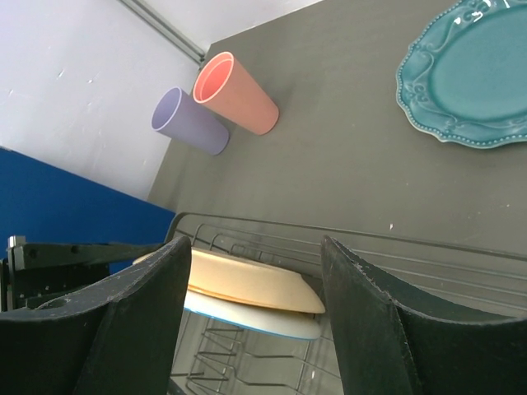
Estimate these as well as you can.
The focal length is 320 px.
Prompt: In the robot's view, is the salmon-pink cup narrower than 3 cm?
Response: No.

Prompt: The plate near (288, 324) is where the salmon-pink cup needs to go. Does it have to move closer to the camera or farther from the camera?
Response: Closer.

Prompt: For the plate near (288, 324) to reach the salmon-pink cup, which vertical direction in the image does it need to move?
Response: Up.

